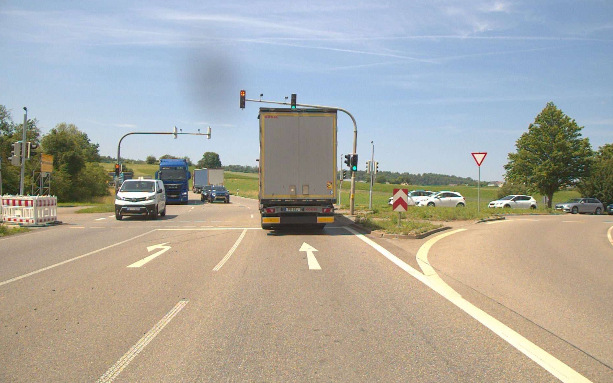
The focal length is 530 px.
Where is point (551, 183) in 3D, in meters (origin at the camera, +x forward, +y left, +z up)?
(57.22, -26.60, 0.84)

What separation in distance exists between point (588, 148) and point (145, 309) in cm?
5595

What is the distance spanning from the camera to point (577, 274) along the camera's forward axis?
1050cm

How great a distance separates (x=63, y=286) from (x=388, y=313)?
4.99 meters

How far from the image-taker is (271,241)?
15245mm

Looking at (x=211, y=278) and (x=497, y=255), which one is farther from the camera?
(x=497, y=255)

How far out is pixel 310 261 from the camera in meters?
11.3

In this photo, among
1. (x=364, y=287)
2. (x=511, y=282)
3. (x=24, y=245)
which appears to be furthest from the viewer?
(x=24, y=245)

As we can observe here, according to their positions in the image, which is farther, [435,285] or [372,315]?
[435,285]

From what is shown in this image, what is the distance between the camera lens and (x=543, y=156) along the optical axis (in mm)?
55599

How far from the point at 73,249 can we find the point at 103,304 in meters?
6.93

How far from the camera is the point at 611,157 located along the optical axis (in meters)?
65.8

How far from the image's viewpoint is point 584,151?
173ft

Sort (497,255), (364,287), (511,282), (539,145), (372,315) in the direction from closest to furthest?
1. (372,315)
2. (364,287)
3. (511,282)
4. (497,255)
5. (539,145)

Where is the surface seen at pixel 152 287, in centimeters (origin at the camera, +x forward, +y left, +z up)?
(805, 235, -140)

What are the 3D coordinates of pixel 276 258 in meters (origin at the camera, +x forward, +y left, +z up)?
(11.80, 0.66, -1.43)

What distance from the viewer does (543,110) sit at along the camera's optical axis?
2228 inches

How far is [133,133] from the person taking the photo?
41.6 meters

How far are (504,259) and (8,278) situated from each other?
10286 mm

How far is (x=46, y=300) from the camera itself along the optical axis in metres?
7.15

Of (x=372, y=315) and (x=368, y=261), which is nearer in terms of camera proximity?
(x=372, y=315)

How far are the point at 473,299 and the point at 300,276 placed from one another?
3.16m

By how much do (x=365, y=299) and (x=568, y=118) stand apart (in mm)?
54001
